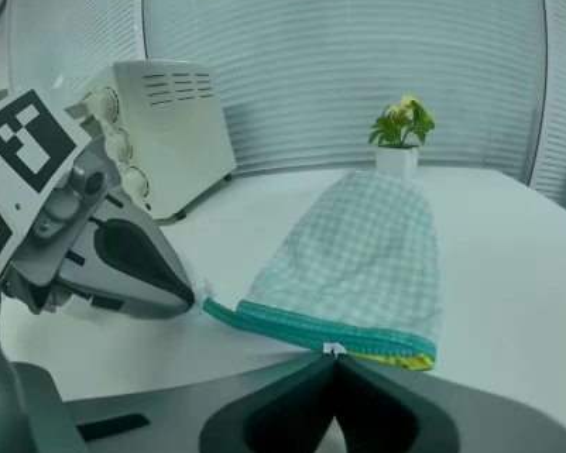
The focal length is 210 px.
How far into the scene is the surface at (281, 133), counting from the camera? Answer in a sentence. The estimated depth of the surface at (281, 133) from the camera is 20.5 inches.
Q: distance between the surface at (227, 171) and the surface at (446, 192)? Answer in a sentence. The surface at (446, 192) lies at a distance from the surface at (227, 171) of about 18.0 inches.
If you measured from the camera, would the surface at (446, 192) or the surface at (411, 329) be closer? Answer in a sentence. Of the surface at (446, 192) and the surface at (411, 329), the shallower in depth is the surface at (411, 329).
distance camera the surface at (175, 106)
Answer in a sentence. From the look of it, the surface at (175, 106) is 13.4 inches from the camera.
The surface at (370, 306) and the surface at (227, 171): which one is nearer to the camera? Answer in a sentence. Of the surface at (370, 306) and the surface at (227, 171), nearest the camera position is the surface at (370, 306).
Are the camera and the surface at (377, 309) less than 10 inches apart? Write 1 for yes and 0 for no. 1
